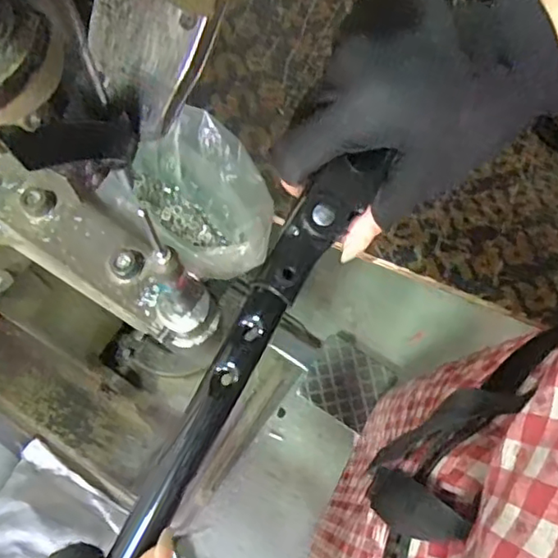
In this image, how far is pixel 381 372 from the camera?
111.0cm

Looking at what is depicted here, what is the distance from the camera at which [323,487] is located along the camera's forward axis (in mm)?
1186

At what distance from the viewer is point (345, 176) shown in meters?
0.26

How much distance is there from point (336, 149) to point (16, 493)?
3.436 ft

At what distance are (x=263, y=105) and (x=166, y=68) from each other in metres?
0.42

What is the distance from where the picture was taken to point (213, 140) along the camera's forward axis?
51.3 cm

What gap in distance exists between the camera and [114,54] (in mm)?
197

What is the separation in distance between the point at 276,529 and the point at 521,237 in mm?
832

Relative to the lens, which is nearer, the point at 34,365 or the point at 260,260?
the point at 260,260

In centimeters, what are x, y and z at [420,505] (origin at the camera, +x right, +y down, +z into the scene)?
(7.4, 11.8, 31.3)

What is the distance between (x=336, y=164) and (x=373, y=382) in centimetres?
88.6

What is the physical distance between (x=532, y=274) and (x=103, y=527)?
2.873ft

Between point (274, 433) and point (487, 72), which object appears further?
point (274, 433)

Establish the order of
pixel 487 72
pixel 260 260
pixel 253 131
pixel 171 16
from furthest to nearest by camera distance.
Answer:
pixel 253 131 → pixel 260 260 → pixel 487 72 → pixel 171 16

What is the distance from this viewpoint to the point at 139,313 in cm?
40.6

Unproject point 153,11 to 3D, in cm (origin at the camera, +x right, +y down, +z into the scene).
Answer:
(-3.9, -8.2, 18.4)

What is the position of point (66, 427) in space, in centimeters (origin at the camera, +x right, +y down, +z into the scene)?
(-39.2, 27.3, 110.7)

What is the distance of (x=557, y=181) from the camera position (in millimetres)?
560

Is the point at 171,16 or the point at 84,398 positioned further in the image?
the point at 84,398

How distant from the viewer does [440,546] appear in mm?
321

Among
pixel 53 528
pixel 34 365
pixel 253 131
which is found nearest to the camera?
pixel 253 131

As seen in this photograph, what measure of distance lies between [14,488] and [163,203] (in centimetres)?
80.2

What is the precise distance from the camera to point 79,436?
3.613 ft
